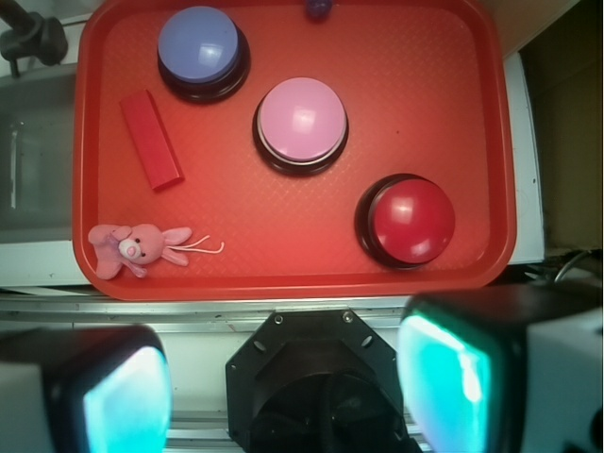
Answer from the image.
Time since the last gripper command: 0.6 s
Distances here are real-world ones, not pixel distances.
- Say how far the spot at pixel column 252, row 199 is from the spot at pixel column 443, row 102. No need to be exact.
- 207 mm
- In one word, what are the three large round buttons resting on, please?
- Tray
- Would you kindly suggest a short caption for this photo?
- Colourful buttons and small toys on a tray
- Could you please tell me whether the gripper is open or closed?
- The gripper is open.
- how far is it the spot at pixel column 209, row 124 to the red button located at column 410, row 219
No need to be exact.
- 201 mm
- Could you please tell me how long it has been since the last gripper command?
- 0.6 s
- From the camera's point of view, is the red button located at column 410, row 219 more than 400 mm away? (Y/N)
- N
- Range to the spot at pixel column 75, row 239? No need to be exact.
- 276 mm
